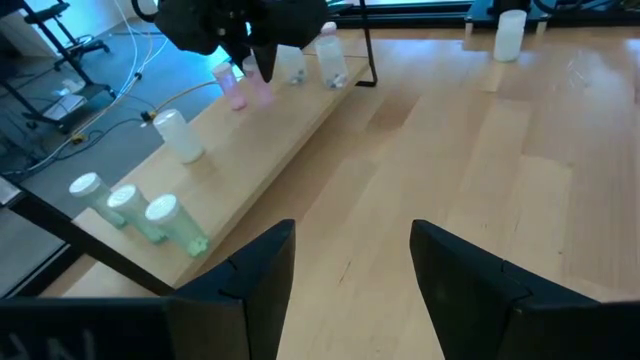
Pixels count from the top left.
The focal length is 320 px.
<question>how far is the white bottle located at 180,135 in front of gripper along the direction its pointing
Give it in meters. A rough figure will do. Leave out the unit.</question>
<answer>0.28</answer>
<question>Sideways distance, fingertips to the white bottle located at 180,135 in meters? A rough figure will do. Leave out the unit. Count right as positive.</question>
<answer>-0.18</answer>
